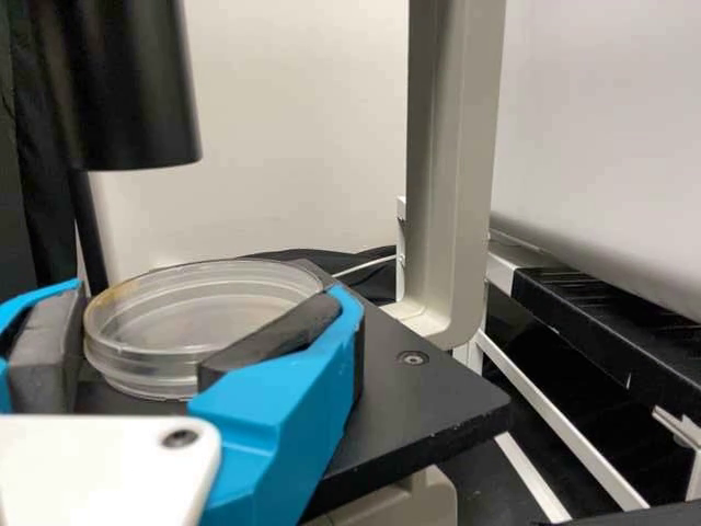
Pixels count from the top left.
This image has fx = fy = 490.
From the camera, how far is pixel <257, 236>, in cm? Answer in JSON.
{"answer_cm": 91.8}
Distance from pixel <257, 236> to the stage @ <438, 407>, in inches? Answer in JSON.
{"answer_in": 31.2}
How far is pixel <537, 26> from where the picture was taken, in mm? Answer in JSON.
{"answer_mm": 297}
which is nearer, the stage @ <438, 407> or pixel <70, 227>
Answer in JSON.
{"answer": "stage @ <438, 407>"}
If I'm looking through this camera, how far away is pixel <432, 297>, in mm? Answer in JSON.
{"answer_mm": 234}
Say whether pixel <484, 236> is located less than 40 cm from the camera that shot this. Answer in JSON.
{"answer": true}
